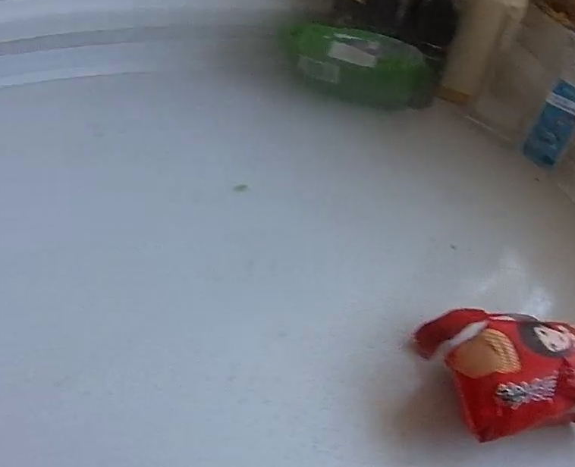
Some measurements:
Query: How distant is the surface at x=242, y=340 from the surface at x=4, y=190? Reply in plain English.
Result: Roughly 17.1 cm.
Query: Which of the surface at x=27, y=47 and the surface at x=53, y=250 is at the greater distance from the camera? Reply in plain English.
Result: The surface at x=27, y=47.
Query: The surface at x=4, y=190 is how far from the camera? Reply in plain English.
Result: The surface at x=4, y=190 sits about 30.7 cm away.
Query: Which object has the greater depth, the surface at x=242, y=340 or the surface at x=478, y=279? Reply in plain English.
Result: That's the surface at x=478, y=279.
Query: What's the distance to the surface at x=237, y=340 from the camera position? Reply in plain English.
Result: Looks like 26.3 cm.
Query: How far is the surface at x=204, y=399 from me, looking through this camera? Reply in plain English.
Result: 23.5 cm from the camera.
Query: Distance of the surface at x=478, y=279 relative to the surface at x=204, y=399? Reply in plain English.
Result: Roughly 18.7 cm in a straight line.
